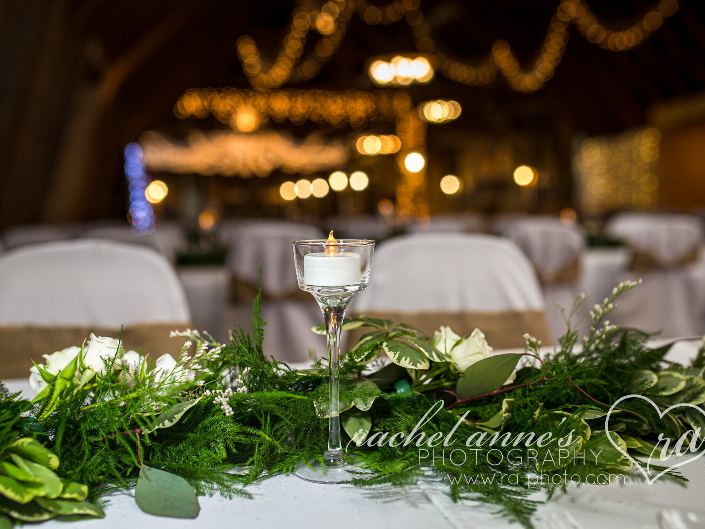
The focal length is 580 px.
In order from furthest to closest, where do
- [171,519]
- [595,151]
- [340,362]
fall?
[595,151] > [340,362] > [171,519]

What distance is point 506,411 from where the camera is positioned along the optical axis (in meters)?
0.61

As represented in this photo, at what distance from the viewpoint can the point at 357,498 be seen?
21.8 inches

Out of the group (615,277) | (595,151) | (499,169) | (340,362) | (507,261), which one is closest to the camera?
(340,362)

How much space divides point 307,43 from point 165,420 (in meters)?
12.8

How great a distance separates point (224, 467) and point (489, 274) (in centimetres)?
98

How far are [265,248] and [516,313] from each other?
164cm

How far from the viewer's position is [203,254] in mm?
2985

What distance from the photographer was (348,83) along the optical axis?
12.3m

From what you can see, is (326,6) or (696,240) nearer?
(696,240)

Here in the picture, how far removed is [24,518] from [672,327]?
383 centimetres

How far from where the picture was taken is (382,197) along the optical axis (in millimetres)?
18059

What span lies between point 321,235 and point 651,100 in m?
9.65

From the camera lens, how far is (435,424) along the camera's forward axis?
0.61 metres

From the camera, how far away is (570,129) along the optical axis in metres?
12.7

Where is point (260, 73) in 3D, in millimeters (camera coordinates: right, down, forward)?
(-1290, -2682, 8141)

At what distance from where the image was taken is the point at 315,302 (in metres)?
2.93

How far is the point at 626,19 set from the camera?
739 centimetres

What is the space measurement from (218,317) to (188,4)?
4.84 m

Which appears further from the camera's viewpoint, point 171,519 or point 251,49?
point 251,49

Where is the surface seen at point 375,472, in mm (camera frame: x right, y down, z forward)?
(23, 210, 587)

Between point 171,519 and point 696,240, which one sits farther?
point 696,240

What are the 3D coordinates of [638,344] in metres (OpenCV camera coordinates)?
(0.36, 0.10, 0.73)
